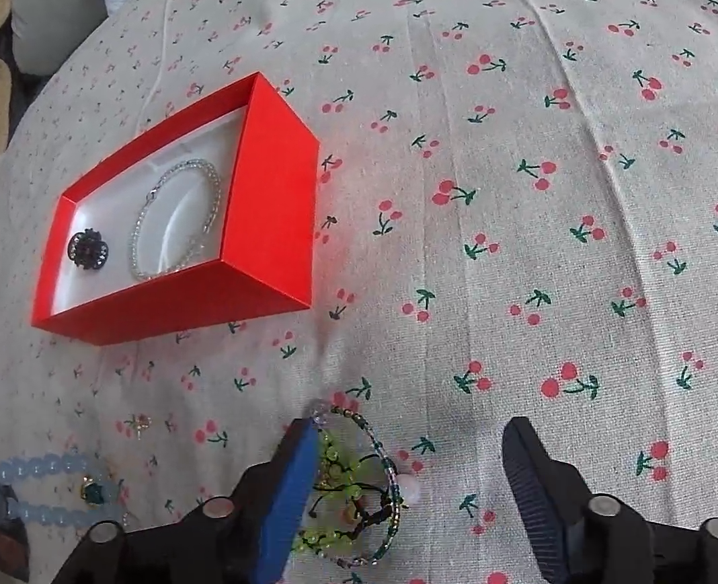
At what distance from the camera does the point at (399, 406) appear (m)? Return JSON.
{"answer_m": 0.144}
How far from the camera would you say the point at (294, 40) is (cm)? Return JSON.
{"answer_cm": 22.7}
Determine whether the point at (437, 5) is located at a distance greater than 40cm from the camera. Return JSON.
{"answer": false}
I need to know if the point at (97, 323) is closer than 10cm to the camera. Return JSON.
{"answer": false}
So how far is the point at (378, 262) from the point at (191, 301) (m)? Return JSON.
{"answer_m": 0.079}
